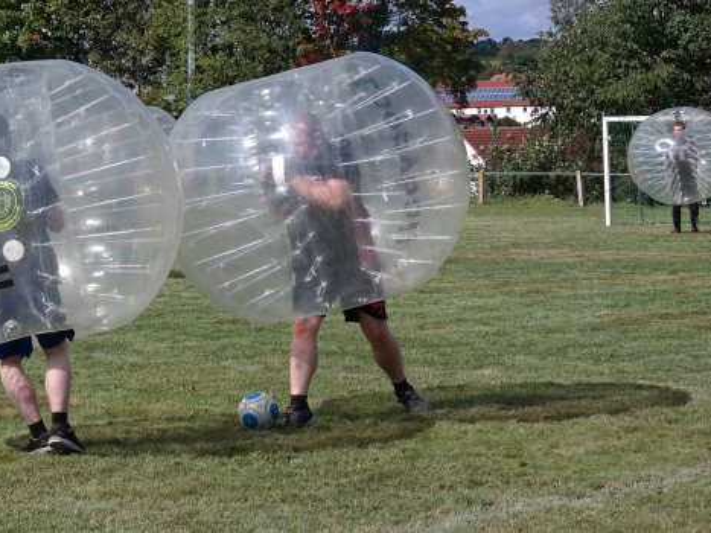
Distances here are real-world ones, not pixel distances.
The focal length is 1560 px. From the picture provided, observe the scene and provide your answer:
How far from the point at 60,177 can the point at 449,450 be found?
7.86ft

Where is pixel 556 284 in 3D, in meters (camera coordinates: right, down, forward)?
(2.20, 0.19, 17.21)

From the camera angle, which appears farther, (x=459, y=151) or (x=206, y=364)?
(x=206, y=364)

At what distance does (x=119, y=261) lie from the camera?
7336 millimetres

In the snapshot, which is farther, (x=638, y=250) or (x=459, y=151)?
(x=638, y=250)

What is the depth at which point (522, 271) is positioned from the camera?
18.9 m

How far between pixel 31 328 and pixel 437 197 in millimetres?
2282

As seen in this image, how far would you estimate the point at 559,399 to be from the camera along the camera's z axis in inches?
370

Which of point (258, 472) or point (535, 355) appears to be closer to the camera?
point (258, 472)

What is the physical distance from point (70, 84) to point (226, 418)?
7.90ft

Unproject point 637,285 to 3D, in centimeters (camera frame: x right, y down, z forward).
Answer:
(302, 20, 1687)

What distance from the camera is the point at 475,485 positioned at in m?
7.09

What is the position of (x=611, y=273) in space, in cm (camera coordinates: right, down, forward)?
(301, 8, 1850)

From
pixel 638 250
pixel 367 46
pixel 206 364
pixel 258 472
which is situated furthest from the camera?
pixel 367 46

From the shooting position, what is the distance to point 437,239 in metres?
8.28

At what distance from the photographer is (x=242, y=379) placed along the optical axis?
34.2 ft

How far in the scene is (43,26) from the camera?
4954 centimetres

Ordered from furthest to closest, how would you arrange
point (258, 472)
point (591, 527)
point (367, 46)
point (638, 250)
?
point (367, 46), point (638, 250), point (258, 472), point (591, 527)

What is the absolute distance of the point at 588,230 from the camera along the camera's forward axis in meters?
27.9

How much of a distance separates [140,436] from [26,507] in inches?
70.8

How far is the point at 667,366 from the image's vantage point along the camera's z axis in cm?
1080

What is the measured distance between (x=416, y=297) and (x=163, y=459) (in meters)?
8.41

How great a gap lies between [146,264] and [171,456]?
1.02m
